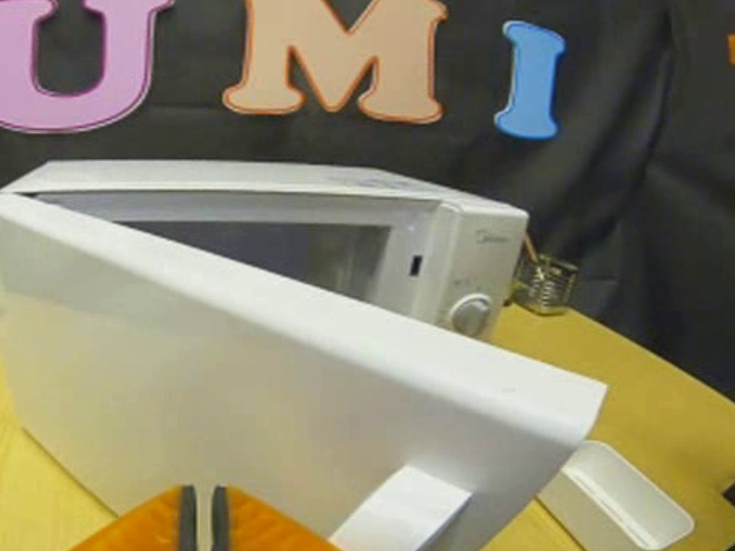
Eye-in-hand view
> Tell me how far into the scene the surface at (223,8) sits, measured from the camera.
62.5 cm.
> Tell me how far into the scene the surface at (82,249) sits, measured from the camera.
18.3 cm.
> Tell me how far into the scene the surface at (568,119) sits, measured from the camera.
87.8 cm.
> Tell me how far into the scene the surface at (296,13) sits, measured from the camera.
66.7 cm.
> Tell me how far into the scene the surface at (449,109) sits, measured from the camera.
82.1 cm.
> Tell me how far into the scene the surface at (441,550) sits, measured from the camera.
14.1 cm.
